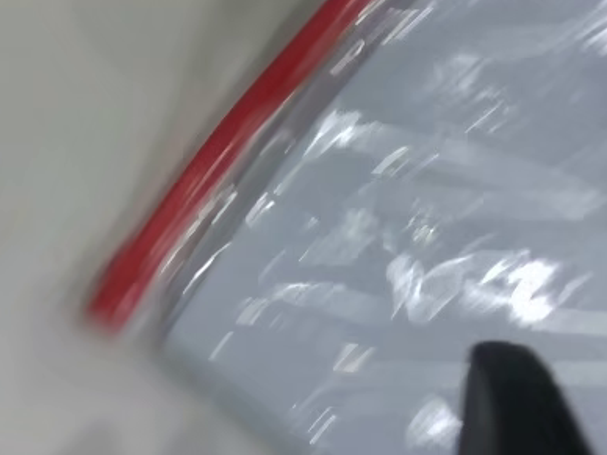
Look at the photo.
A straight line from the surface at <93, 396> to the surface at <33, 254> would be 4 centimeters long.
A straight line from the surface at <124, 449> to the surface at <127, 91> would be 9 centimeters long.
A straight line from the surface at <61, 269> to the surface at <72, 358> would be 2 centimeters long.
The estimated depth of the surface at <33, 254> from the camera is 23 centimeters.
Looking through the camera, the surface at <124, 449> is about 23 centimeters away.
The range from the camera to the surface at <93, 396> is 23 centimeters.
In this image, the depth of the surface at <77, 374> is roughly 23 centimeters.
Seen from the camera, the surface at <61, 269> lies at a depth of 23 centimeters.
